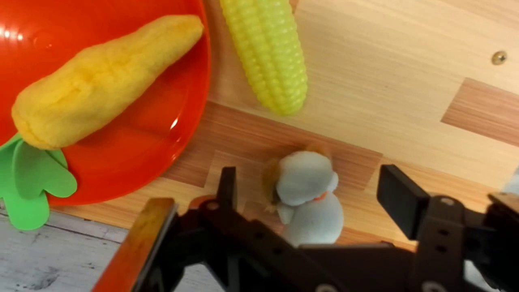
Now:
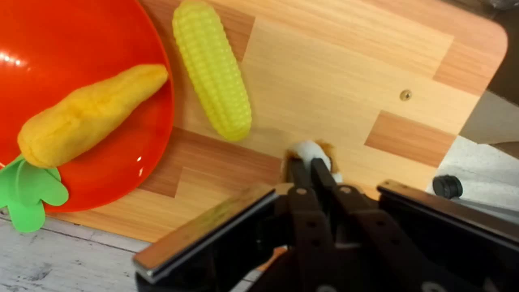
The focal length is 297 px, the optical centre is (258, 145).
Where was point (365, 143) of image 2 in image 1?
[442, 120]
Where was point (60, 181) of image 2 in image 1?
[66, 167]
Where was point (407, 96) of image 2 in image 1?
[501, 59]
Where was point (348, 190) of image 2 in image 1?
on the gripper
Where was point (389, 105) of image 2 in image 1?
[476, 70]
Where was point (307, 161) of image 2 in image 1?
moved
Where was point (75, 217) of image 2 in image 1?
[85, 212]
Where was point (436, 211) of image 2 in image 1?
on the gripper
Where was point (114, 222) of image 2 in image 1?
[132, 217]
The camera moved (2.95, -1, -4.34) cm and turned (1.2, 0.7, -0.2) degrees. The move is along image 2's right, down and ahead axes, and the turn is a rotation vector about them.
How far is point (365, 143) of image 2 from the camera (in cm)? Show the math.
In image 1: (442, 120)
Lens distortion: small
Without the rotation = (442, 120) rotated by (-1.2, -0.7, 0.2) degrees = (437, 127)
Disparity in x = 437 - 365 = 72 px
Pixels from centre = 437 - 258 = 179 px
Depth = (focal length * move right - pixels from centre * move ahead) / disparity = (297 * 2.95 - 179 * (-4.34)) / 72 = (876.15 - (-776.86)) / 72 = 1653.01 / 72 = 23.0 cm
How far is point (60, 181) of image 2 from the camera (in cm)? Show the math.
In image 1: (66, 167)
Lens distortion: small
Without the rotation = (66, 167) rotated by (-1.2, -0.7, 0.2) degrees = (60, 173)
Disparity in y = 173 - 181 = -8 px, too small to triangulate
Depth by eye ≈ 23.4 cm
